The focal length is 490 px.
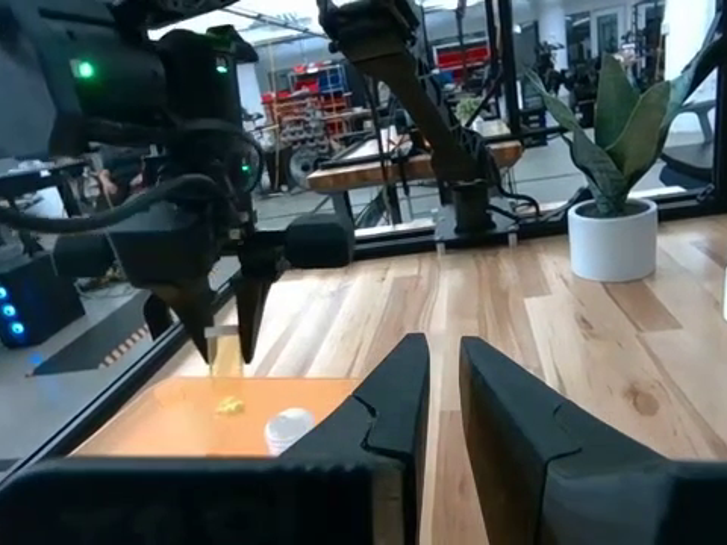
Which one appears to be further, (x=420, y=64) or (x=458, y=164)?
(x=458, y=164)

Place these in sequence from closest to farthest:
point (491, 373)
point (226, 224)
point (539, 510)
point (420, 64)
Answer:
point (539, 510), point (491, 373), point (226, 224), point (420, 64)

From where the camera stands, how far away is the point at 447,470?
0.34m

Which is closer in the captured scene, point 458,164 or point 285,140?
point 458,164

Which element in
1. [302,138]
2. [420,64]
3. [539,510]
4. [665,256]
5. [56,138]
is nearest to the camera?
[539,510]

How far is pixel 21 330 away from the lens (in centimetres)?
335.3

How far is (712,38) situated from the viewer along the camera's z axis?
0.60 meters

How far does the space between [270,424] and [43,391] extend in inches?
115.86

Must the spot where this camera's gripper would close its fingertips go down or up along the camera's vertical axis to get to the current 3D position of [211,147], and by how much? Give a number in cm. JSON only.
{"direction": "up", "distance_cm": 9.5}

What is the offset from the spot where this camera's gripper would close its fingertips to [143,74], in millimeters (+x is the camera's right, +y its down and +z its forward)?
(-132, -122, 154)

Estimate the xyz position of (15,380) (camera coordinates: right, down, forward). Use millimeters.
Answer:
(-1973, 619, 2934)

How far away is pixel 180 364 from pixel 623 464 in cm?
61.3

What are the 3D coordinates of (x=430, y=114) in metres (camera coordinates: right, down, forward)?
(0.082, -0.190, 0.587)

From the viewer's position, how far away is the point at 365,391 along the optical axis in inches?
3.07

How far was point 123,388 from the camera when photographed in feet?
1.78

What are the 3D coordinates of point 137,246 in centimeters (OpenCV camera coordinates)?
(-12.1, -1.4, 27.3)

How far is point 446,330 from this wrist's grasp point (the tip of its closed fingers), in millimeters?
433

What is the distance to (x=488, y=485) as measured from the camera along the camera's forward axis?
8.1cm

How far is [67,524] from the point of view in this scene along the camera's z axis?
1.49 inches

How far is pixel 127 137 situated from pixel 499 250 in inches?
22.60

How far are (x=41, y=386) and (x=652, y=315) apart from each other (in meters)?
3.11

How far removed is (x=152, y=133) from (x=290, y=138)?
13.962ft

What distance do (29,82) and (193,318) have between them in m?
0.16

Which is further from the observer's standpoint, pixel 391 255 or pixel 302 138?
pixel 302 138

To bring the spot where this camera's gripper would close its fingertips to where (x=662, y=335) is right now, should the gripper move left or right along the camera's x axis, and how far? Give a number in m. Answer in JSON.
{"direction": "right", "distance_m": 0.254}

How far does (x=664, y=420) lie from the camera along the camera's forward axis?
0.33 metres

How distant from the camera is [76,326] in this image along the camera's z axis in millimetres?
3615
